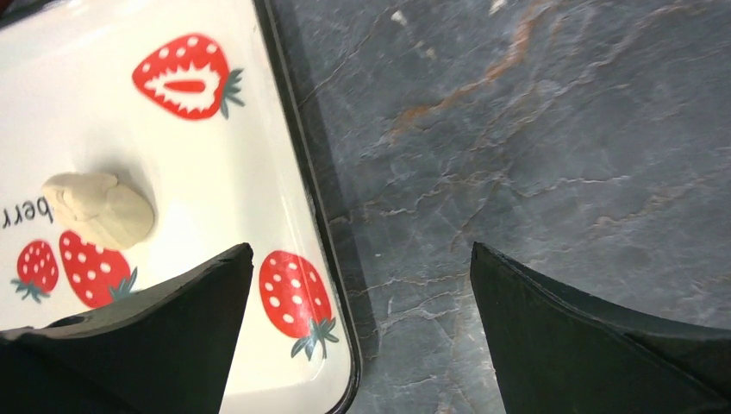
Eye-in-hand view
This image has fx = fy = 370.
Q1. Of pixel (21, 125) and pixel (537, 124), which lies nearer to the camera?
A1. Pixel (537, 124)

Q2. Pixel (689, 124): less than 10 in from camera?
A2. Yes

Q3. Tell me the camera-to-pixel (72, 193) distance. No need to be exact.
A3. 7 in

